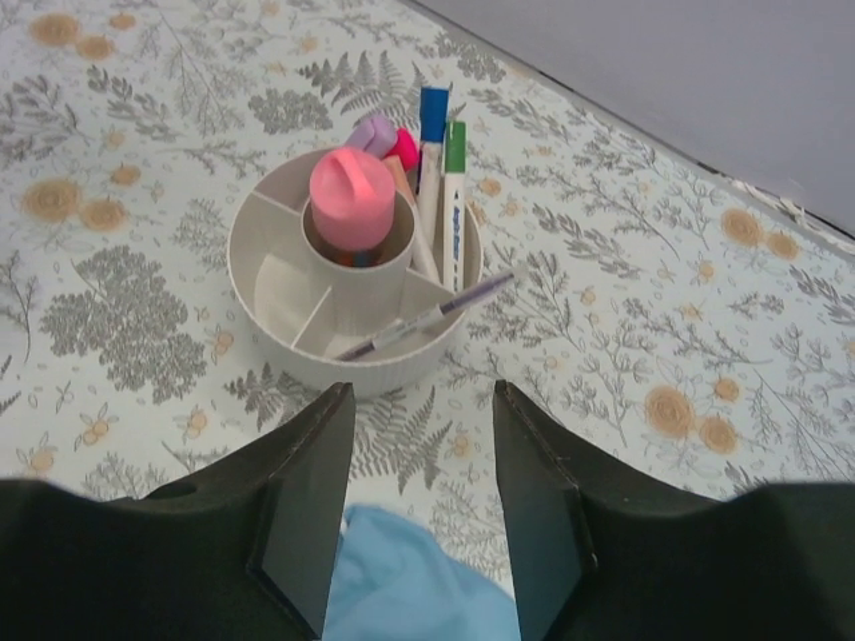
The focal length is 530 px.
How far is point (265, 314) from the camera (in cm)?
36.0
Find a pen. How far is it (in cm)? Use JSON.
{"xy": [490, 286], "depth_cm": 29.0}
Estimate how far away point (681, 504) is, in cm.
6.4
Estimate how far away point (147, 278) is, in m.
0.381
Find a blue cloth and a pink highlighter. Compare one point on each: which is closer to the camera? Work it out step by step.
Blue cloth: pixel (396, 590), depth ≈ 30.7 cm
Pink highlighter: pixel (352, 186), depth ≈ 24.5 cm
Comparison: 24.5 < 30.7
Answer: pink highlighter
